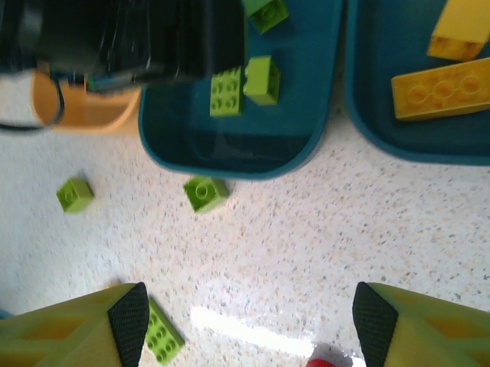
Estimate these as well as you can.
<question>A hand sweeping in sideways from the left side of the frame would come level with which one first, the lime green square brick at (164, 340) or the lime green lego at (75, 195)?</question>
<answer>the lime green lego</answer>
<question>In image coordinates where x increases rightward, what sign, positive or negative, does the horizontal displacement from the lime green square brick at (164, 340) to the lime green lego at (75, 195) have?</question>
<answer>negative</answer>
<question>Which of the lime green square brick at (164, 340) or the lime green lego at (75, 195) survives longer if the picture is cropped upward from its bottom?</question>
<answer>the lime green lego</answer>
